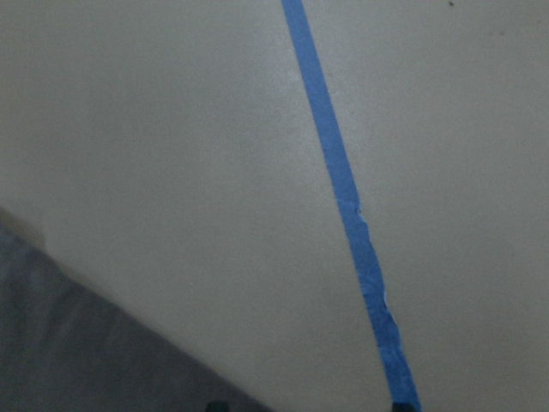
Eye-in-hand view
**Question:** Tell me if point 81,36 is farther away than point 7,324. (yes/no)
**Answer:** Yes.

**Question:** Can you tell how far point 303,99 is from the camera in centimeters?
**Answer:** 19.3

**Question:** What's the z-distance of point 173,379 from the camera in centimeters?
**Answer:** 16.4

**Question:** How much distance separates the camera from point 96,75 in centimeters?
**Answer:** 20.5

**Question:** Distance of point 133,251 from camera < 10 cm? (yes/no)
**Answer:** No.

